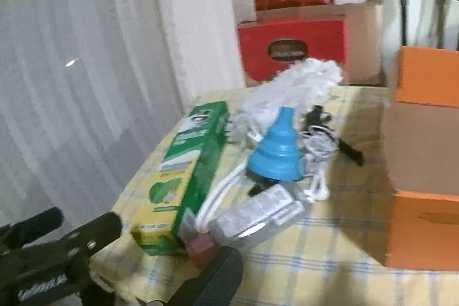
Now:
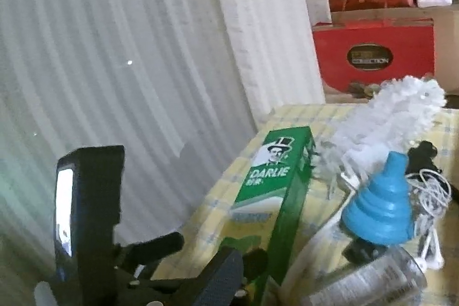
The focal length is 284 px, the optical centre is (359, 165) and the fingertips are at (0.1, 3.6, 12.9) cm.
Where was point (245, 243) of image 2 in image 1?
[169, 185]
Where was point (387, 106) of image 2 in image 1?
[288, 80]
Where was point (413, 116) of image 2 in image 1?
[309, 87]
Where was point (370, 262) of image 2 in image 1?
[264, 190]
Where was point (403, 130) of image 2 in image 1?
[299, 97]
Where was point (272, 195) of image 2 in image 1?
[192, 149]
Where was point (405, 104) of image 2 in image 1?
[304, 79]
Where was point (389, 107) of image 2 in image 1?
[289, 81]
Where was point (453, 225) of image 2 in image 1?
[340, 168]
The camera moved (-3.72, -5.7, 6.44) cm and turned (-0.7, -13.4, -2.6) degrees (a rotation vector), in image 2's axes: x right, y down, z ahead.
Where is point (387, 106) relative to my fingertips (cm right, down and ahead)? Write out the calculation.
Match in image 1: (288, 80)
Lens distortion: too large to triangulate
Depth by eye ≈ 32.8 cm
Right of the camera ≈ 3.3 cm
Down from the camera ≈ -7.0 cm
From the fingertips = (right, down, depth) - fingertips = (3.3, -7.0, 32.8) - (0.1, 3.6, 12.9) = (3.2, -10.6, 19.9) cm
Between the fingers? no
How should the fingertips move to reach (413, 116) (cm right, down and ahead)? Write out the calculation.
Match in image 1: (309, 87)
Lens distortion: too large to triangulate
Depth by eye ≈ 32.0 cm
Right of the camera ≈ 6.2 cm
Down from the camera ≈ -5.7 cm
From the fingertips = (right, down, depth) - fingertips = (6.2, -5.7, 32.0) - (0.1, 3.6, 12.9) = (6.1, -9.3, 19.1) cm
Between the fingers? no
